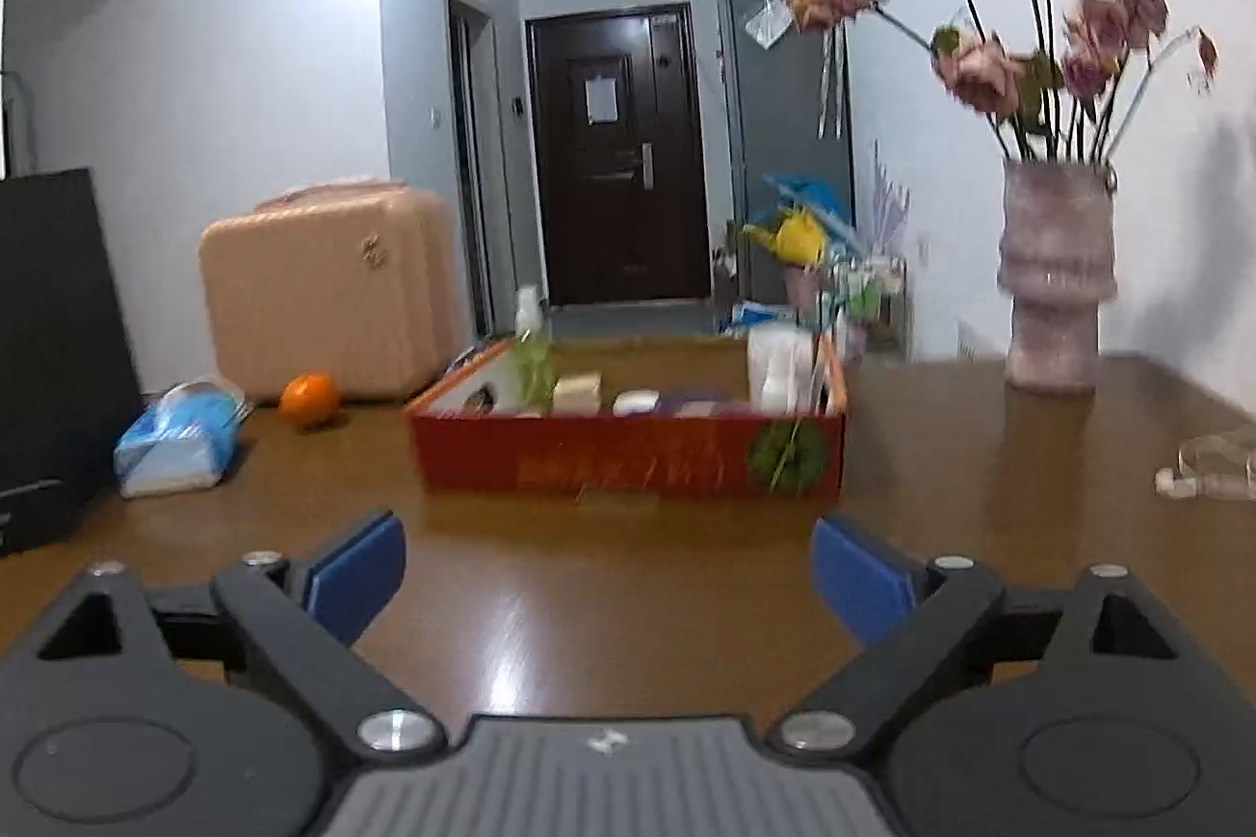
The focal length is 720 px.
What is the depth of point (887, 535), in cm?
43.1
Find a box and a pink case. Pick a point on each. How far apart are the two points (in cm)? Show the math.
Box: at (734, 455), depth ~ 48.7 cm
Pink case: at (338, 276), depth ~ 75.2 cm
Gap in the image plane ~ 41.7 cm
Depth gap = 75.2 - 48.7 = 26.5 cm
Straight-line distance = sqrt(gap in the image plane**2 + depth gap**2) = sqrt(41.7**2 + 26.5**2) = 49.4 cm
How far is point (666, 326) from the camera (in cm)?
433.7
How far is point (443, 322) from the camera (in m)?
0.820
